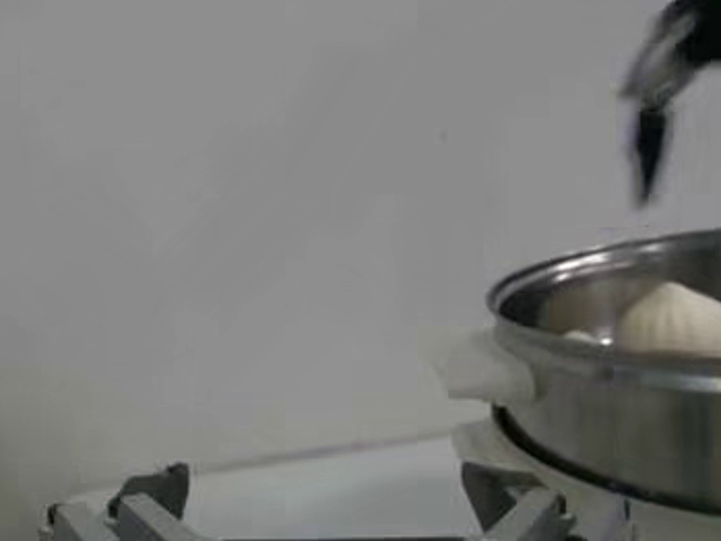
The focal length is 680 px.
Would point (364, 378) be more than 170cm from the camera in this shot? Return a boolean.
False
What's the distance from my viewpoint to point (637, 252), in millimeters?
About 525mm from the camera.
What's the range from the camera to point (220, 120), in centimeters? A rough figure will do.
Approximately 69cm.
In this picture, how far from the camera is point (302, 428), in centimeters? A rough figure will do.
Depth: 75cm.
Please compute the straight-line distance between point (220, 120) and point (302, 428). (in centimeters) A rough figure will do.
About 34cm, straight-line.
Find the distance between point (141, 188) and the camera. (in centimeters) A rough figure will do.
69cm from the camera.
